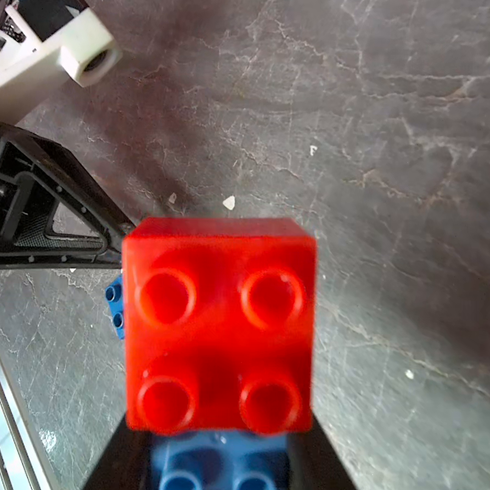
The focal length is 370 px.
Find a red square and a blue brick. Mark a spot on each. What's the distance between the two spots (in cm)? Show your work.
Red square: pixel (217, 276), depth ~ 6.0 cm
Blue brick: pixel (210, 468), depth ~ 7.0 cm
Offset in the image plane ~ 3.6 cm
Depth offset = 7.0 - 6.0 = 1.0 cm
Straight-line distance = sqrt(offset in the image plane**2 + depth offset**2) = sqrt(3.6**2 + 1.0**2) = 3.7 cm
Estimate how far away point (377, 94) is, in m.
0.197
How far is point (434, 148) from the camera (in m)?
0.176
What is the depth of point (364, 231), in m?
0.187
